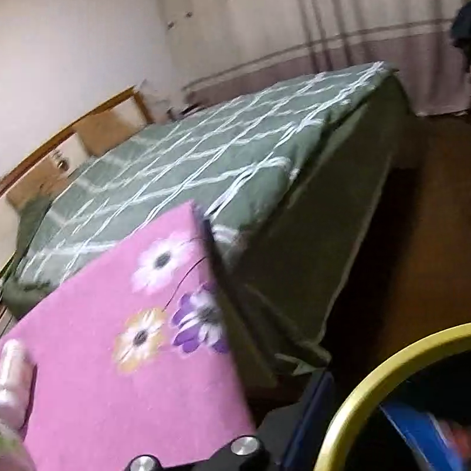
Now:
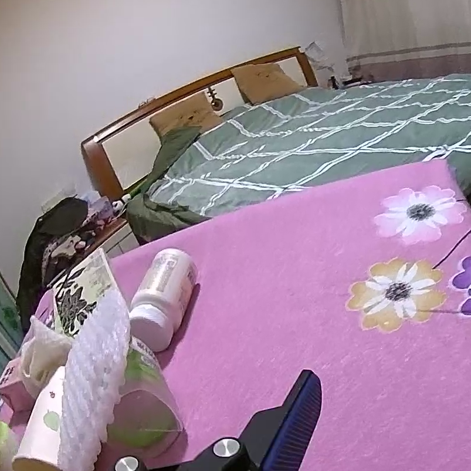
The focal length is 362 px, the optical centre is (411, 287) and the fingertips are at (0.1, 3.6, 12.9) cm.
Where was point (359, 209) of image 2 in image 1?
[124, 271]
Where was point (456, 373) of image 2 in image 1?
[163, 400]
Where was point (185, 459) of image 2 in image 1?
out of view
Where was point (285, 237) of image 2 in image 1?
[81, 309]
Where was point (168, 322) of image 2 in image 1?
[17, 402]
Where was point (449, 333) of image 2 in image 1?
[162, 366]
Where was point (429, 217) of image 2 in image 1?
[167, 264]
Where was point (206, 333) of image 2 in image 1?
[43, 403]
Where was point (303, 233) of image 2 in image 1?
[90, 303]
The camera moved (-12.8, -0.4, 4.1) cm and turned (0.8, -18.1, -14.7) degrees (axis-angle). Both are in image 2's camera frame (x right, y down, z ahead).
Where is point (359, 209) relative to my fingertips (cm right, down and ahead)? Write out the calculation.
Match in image 1: (124, 271)
Lens distortion: too large to triangulate
Depth by eye ≈ 30.9 cm
Right of the camera ≈ -4.5 cm
Down from the camera ≈ -6.8 cm
From the fingertips = (right, down, depth) − fingertips = (-4.5, -6.8, 30.9) − (0.1, 3.6, 12.9) = (-4.6, -10.4, 18.0) cm
Between the fingers? no
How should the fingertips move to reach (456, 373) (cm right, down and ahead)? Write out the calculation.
Match in image 1: (163, 400)
Lens distortion: too large to triangulate
Depth by eye ≈ 18.1 cm
Right of the camera = (x − centre x) × depth / focal length = (456 − 411) × 18.1 / 362 = 2.3 cm
Down from the camera = (y − centre y) × depth / focal length = (373 − 287) × 18.1 / 362 = 4.3 cm
From the fingertips = (right, down, depth) − fingertips = (2.3, 4.3, 18.1) − (0.1, 3.6, 12.9) = (2.2, 0.7, 5.2) cm
Between the fingers? no
